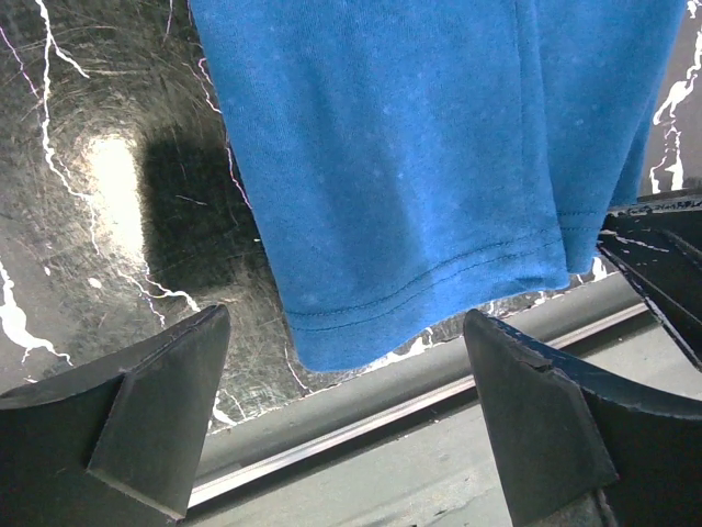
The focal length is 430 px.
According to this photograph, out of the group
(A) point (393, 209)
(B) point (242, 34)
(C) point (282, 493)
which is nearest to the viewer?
(B) point (242, 34)

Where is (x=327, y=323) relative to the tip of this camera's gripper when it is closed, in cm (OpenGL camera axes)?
(-0.7, -0.1, -0.9)

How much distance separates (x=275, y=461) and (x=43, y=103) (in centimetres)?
17.3

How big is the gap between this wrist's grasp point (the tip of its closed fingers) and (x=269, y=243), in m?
0.039

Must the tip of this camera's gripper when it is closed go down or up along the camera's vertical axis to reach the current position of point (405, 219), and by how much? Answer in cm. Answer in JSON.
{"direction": "up", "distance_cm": 3.7}

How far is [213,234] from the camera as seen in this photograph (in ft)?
0.515

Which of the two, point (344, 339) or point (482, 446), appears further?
point (482, 446)

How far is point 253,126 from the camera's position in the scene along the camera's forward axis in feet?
0.464

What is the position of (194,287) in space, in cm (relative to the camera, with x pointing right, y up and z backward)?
(-6.0, -0.7, -16.2)

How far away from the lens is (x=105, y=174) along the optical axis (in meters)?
0.141

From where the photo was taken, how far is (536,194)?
0.173 metres

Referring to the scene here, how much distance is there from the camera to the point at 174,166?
0.146 m

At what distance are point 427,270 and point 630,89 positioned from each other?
111 millimetres

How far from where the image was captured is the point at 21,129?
0.131 m

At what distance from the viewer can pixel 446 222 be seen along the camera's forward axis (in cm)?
16.8

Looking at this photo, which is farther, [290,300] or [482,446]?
[482,446]

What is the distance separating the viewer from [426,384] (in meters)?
0.218

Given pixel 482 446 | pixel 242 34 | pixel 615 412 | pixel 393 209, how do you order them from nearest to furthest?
pixel 615 412 < pixel 242 34 < pixel 393 209 < pixel 482 446

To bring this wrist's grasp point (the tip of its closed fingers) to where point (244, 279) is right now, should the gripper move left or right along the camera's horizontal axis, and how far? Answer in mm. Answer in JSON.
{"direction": "left", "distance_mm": 40}

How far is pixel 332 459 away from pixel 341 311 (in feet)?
0.309

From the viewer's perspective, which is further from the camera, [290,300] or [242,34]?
[290,300]

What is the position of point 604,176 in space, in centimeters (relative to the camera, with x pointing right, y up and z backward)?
(10.6, 3.8, -17.9)

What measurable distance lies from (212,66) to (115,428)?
0.106 m

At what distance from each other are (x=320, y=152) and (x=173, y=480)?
10.6 centimetres

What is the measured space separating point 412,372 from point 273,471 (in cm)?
8.3

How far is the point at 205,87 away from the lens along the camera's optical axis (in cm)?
14.0

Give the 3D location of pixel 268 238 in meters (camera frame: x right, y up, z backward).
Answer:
(-0.030, 0.010, -0.152)
